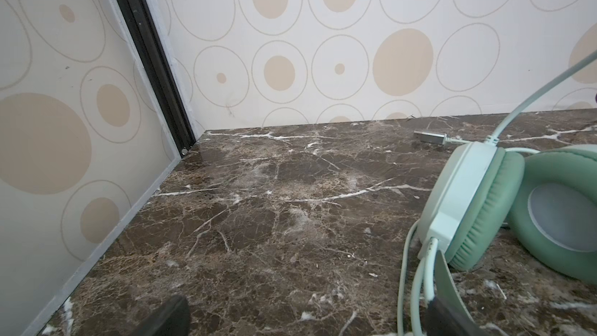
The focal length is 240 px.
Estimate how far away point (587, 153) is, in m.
0.181
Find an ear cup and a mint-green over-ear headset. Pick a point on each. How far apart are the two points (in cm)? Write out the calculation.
Ear cup: at (494, 197), depth ≈ 17.6 cm
Mint-green over-ear headset: at (574, 197), depth ≈ 19.3 cm
Offset across the image ≈ 7.7 cm
Depth offset = 19.3 - 17.6 = 1.7 cm
Total distance = √(offset across the image² + depth offset²) = √(7.7² + 1.7²) = 7.9 cm
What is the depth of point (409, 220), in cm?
27.2
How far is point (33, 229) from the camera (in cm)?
25.9
